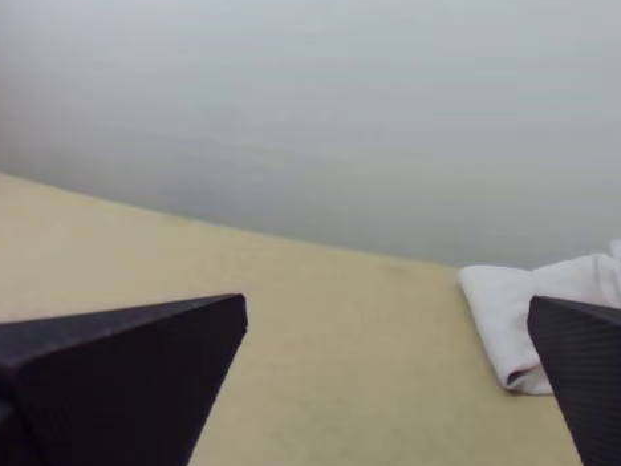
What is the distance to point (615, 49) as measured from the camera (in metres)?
0.508

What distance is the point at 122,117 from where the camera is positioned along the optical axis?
2.555 feet

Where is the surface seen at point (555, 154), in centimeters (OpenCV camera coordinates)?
(34.8, -10.9, 57.9)

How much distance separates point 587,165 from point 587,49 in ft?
0.563

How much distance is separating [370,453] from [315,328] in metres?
0.151

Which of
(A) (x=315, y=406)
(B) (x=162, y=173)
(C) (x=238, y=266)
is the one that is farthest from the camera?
(B) (x=162, y=173)

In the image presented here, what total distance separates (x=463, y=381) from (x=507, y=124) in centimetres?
41.4

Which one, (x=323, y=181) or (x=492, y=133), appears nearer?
(x=492, y=133)

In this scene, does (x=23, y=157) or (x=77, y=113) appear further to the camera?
(x=23, y=157)

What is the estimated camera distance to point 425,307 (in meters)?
0.440

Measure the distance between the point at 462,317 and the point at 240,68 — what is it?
50.7cm

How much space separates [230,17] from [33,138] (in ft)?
1.810

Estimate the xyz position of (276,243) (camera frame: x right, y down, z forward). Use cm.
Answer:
(-4.3, 1.4, 57.5)

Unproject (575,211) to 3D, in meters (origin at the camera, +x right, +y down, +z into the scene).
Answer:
(0.387, -0.026, 0.590)

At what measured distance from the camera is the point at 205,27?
687mm

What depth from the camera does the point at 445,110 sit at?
2.007 ft

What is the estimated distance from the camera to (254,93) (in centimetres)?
69.1

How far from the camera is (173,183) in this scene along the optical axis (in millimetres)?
777

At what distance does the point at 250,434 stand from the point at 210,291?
196mm

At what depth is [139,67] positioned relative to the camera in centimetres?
74.3

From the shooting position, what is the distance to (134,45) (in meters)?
0.737

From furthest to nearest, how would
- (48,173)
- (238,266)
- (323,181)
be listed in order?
(48,173), (323,181), (238,266)

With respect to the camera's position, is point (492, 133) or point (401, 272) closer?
point (401, 272)
